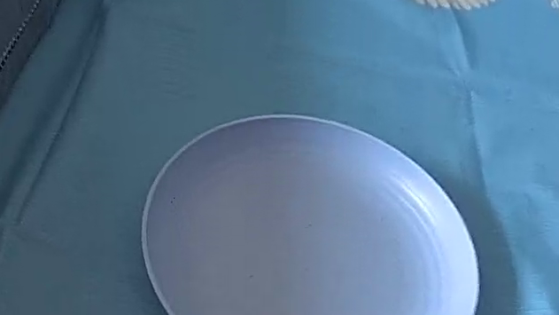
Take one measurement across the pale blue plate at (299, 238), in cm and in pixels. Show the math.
Physical size ≈ 19.9 cm
Edges: (149, 194), (474, 309)
Size in pixels = √((474 − 149)² + (309 − 194)²) = 345 px
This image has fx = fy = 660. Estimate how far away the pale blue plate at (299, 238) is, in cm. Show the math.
Depth = focal length × physical size ÷ size in pixels = 660 × 19.9 ÷ 345 = 38.1 cm
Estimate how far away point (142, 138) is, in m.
0.42
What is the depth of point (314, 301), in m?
0.37
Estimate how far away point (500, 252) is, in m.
0.42
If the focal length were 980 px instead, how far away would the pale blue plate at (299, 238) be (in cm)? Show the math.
Depth = focal length × physical size ÷ size in pixels = 980 × 19.9 ÷ 345 = 56.5 cm
